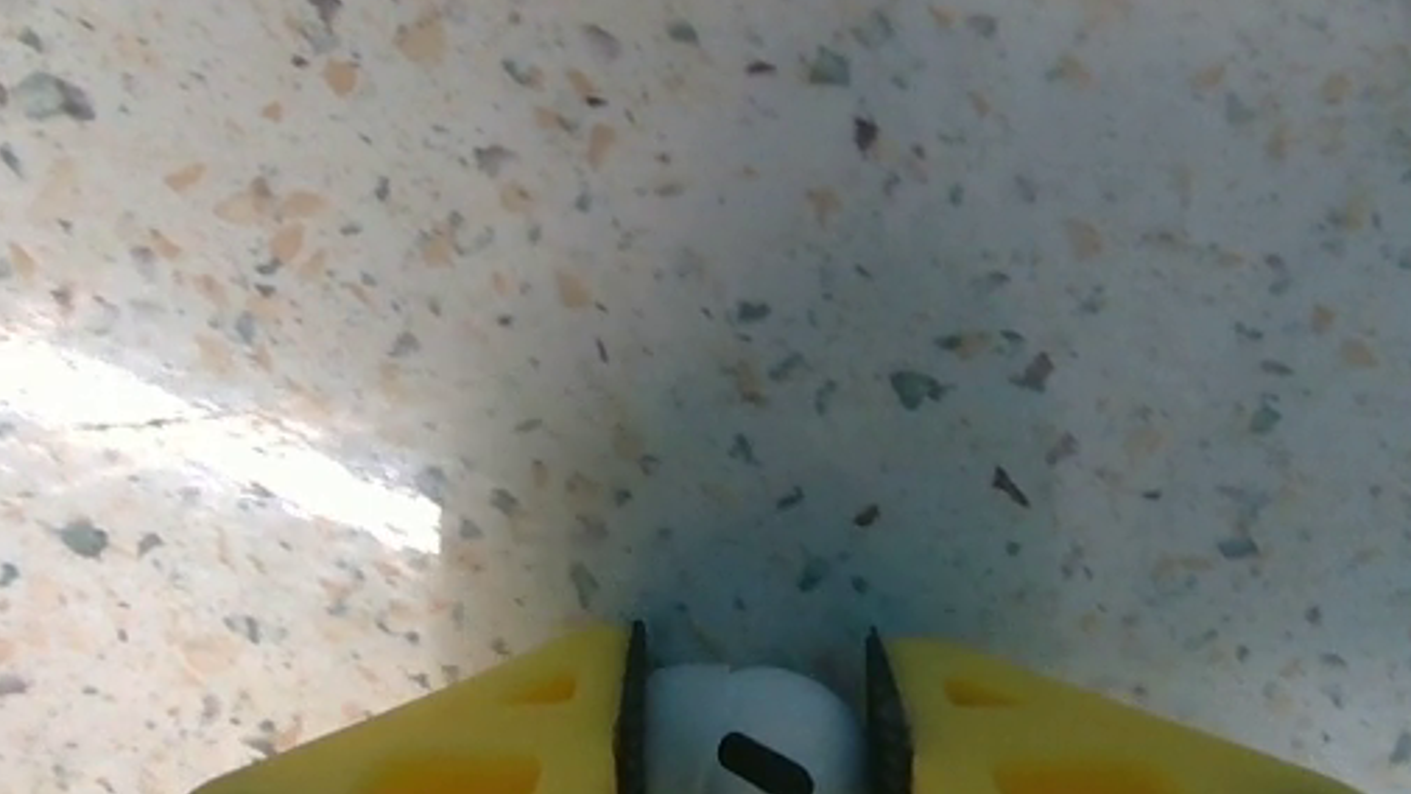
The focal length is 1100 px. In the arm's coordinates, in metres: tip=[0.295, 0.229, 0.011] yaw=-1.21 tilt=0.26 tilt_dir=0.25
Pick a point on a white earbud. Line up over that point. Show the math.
White earbud: at (750, 764)
Spot straight below the gripper: (763, 691)
Gap right in the image ≈ -0.001 m
Gap up in the image ≈ 0.001 m
Image right, in the arm's axes = (cos(yaw), sin(yaw)) = (cos(-1.21), sin(-1.21)) = (0.353, -0.936)
Image up, in the arm's axes = (-sin(yaw), cos(yaw)) = (0.936, 0.353)
Move = gap right × image right + gap up × image up = -0.001 × (0.353, -0.936) + 0.001 × (0.936, 0.353) = (0.001, 0.001) m
New position = tip + move = (0.295, 0.229) + (0.001, 0.001) = (0.296, 0.230) m
Length of the move = √(0.001² + 0.001²) = 0.001 m
Lined up to begin with (within 0.02 m)? 0.001 < 0.02, so yes
